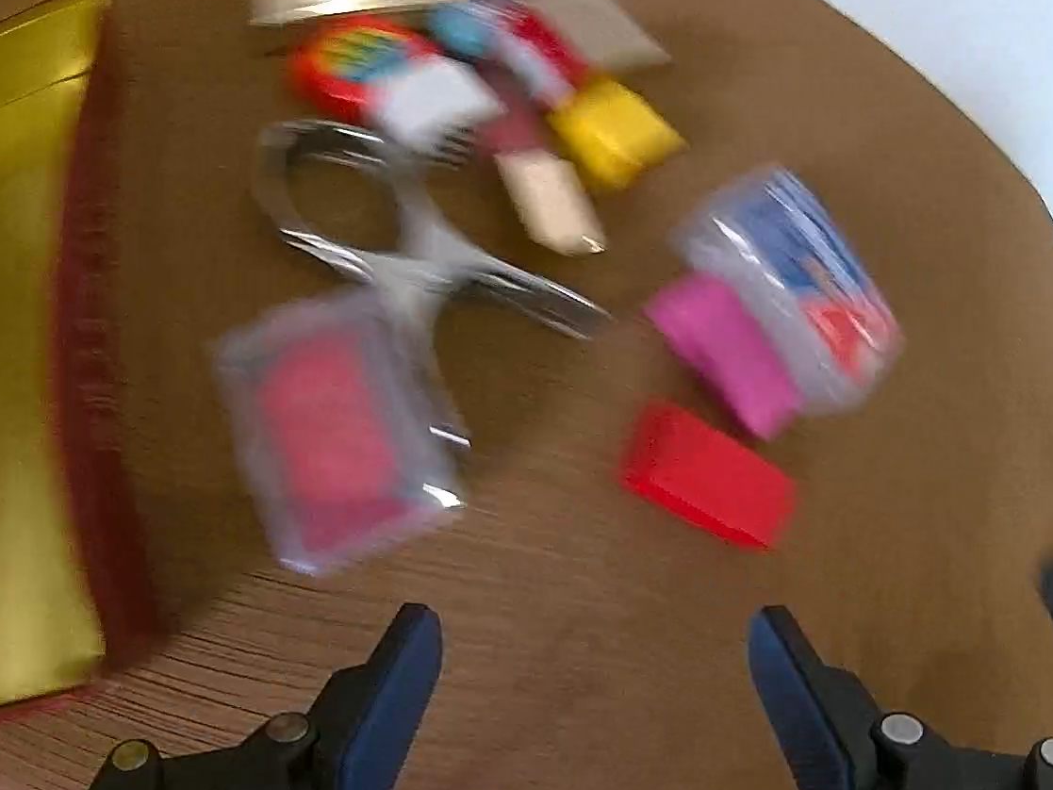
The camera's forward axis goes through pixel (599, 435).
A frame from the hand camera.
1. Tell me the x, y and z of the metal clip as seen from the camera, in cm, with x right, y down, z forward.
[-6.6, -6.8, 16.0]
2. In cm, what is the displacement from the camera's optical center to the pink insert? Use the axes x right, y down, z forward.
[-7.0, -0.8, 14.9]
